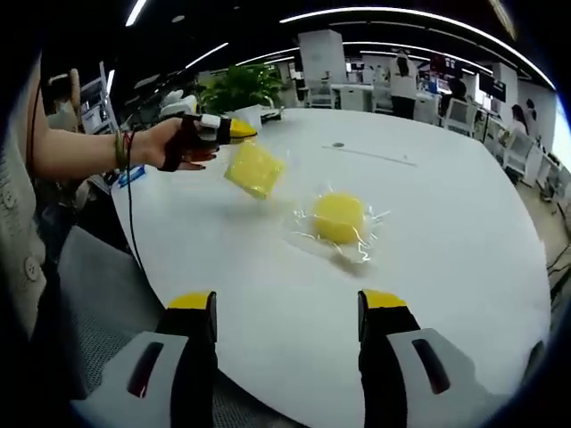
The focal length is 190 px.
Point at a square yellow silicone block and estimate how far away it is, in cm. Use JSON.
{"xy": [254, 169], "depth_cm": 31.5}
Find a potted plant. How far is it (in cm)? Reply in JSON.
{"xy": [239, 87], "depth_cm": 63.1}
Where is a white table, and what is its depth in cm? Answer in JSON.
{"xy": [446, 232], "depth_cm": 24.5}
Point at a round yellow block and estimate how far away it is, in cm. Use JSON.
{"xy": [337, 217], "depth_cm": 27.1}
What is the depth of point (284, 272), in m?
0.26
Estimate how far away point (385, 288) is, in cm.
20.7
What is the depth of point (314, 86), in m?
2.89
